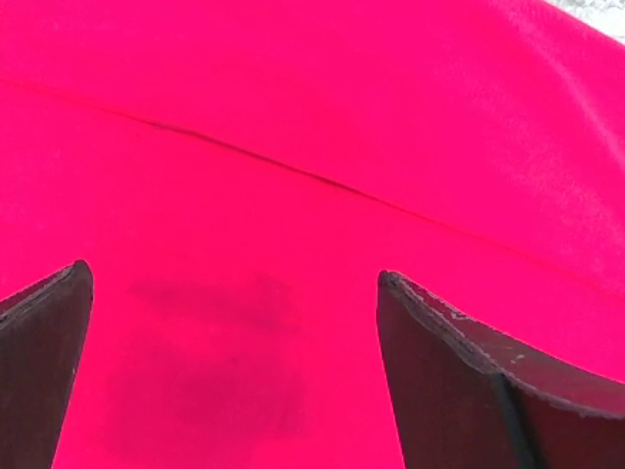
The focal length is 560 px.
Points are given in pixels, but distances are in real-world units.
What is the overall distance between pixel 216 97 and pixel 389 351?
0.519 ft

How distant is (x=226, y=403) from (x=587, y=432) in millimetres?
232

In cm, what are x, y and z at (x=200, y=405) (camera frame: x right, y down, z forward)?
(-5.4, 8.2, 26.7)

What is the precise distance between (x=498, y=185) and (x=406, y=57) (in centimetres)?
8.4

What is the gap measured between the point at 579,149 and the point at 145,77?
23.7 centimetres

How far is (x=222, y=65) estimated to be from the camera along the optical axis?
25.3 cm

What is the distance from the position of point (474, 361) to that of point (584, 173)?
0.271 metres

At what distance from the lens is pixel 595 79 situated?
0.322 metres

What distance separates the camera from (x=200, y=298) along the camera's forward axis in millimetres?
262

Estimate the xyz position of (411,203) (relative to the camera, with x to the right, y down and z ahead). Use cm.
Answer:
(5.0, -1.6, 29.2)

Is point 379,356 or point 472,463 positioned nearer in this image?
point 472,463

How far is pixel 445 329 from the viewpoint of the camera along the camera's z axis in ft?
0.341

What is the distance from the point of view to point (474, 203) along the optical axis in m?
0.303

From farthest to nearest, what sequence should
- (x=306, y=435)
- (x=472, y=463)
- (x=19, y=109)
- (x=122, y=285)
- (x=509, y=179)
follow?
(x=509, y=179) → (x=306, y=435) → (x=122, y=285) → (x=19, y=109) → (x=472, y=463)

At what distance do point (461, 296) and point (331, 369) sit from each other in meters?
0.081

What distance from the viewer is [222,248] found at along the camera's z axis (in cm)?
26.3

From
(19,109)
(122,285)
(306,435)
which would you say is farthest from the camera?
(306,435)

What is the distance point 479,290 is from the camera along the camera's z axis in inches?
12.26

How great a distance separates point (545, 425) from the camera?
0.219 feet

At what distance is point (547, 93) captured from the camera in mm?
312

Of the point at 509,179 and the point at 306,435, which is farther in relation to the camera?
the point at 509,179

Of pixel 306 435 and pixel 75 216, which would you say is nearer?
pixel 75 216

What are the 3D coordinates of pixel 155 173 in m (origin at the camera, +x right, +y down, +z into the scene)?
(-0.072, -0.028, 0.249)
